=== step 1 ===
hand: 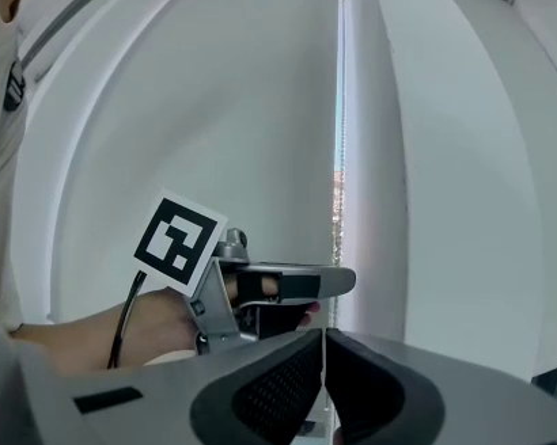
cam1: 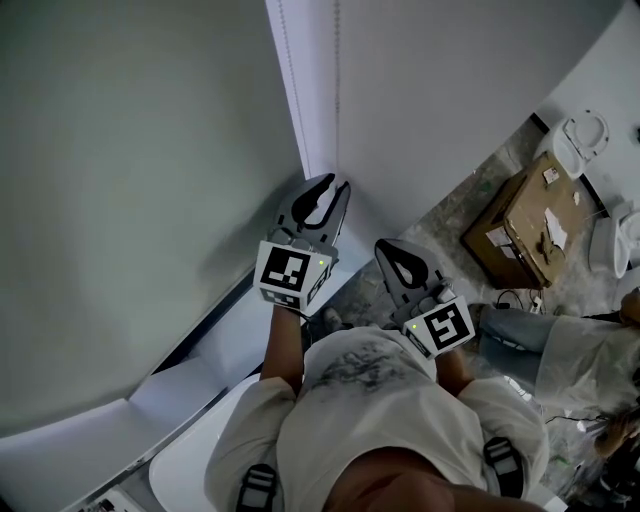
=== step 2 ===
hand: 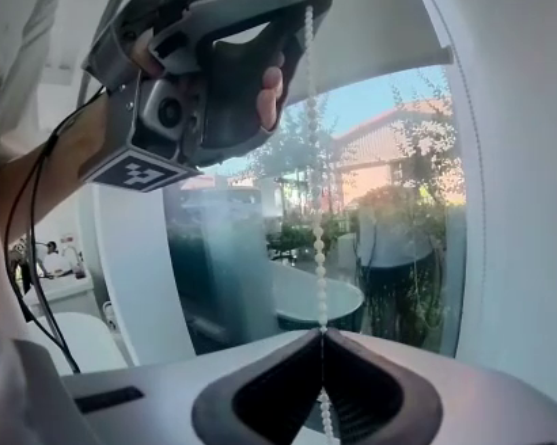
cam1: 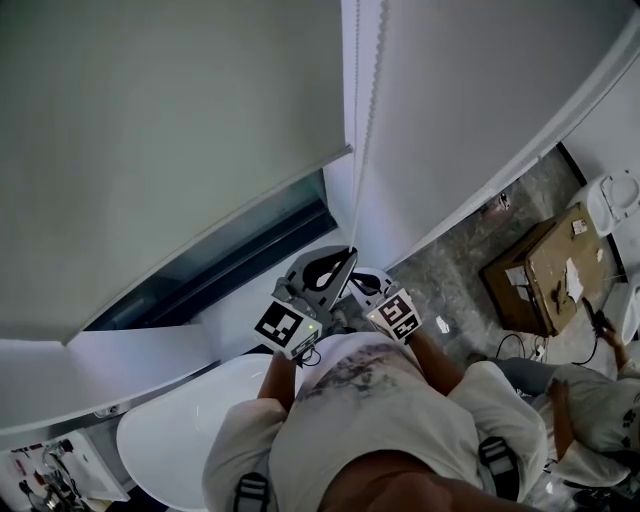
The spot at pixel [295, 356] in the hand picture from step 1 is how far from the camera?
The camera is 8.1 centimetres from the spot at pixel [295, 356] in the hand picture from step 1.
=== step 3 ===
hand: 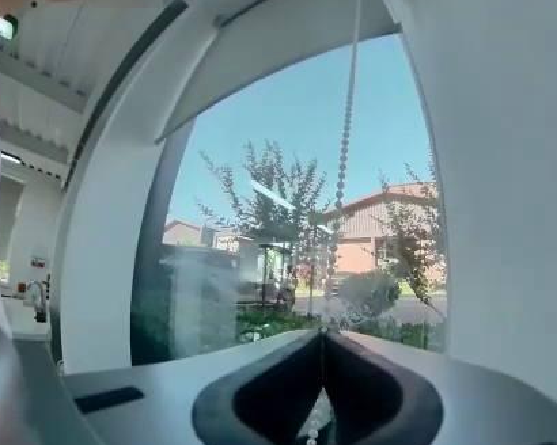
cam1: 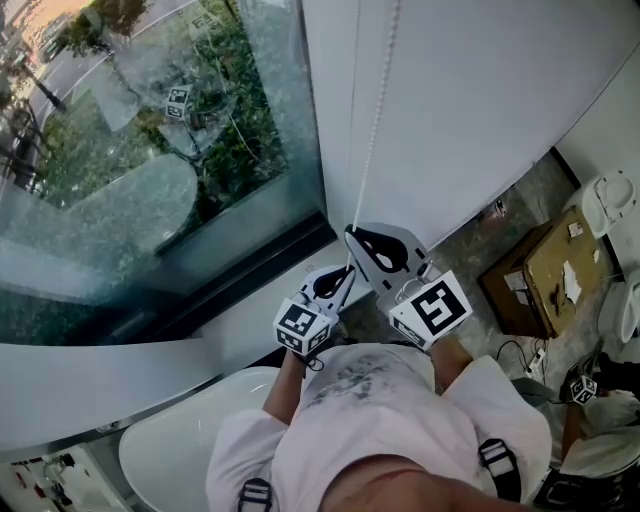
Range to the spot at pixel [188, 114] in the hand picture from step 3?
About 56.6 centimetres from the camera.
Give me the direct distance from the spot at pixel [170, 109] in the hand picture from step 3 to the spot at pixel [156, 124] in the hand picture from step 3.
I'd say 7.9 centimetres.
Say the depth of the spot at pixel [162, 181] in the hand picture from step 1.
Estimated at 36.4 centimetres.
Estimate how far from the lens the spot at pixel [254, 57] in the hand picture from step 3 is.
46.9 centimetres.
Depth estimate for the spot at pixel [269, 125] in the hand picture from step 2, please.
12.4 centimetres.
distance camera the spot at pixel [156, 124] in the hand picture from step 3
Estimated at 65.7 centimetres.
